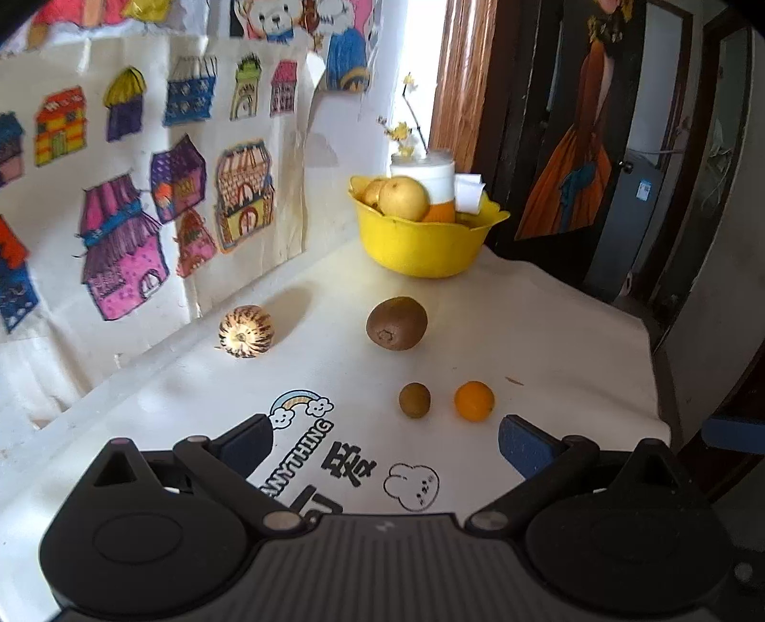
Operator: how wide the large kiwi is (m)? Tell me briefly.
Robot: Around 0.054 m, I'd say.
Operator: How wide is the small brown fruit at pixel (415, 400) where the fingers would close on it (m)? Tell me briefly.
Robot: The small brown fruit at pixel (415, 400): about 0.027 m.
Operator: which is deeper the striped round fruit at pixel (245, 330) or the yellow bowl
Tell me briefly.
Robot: Farther: the yellow bowl
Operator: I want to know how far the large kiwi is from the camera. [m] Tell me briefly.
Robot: Somewhere near 0.332 m.
